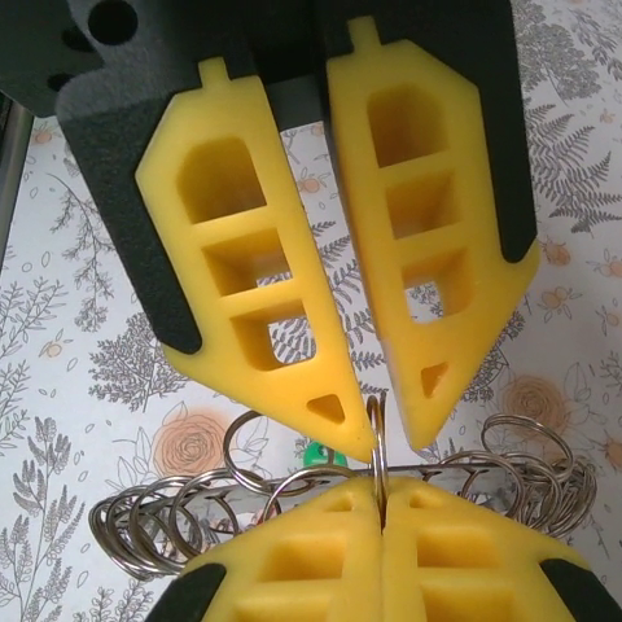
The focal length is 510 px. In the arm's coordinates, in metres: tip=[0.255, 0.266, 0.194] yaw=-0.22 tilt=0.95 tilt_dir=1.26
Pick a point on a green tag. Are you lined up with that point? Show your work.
Green tag: at (311, 452)
Going straight down, the gripper lands at: (330, 558)
Offset right in the picture ≈ -0.011 m
Offset up in the picture ≈ 0.051 m
Picture right, in the arm's axes = (cos(yaw), sin(yaw)) = (cos(-0.22), sin(-0.22)) = (0.976, -0.218)
Picture up, in the arm's axes = (-sin(yaw), cos(yaw)) = (0.218, 0.976)
Move = offset right × picture right + offset up × picture up = -0.011 × (0.976, -0.218) + 0.051 × (0.218, 0.976) = (0.000, 0.052) m
New position = tip + move = (0.255, 0.266) + (0.000, 0.052) = (0.255, 0.318) m
Length of the move = √(0.000² + 0.052²) = 0.052 m
Lined up (within 0.02 m)? 0.052 ≥ 0.02, so no
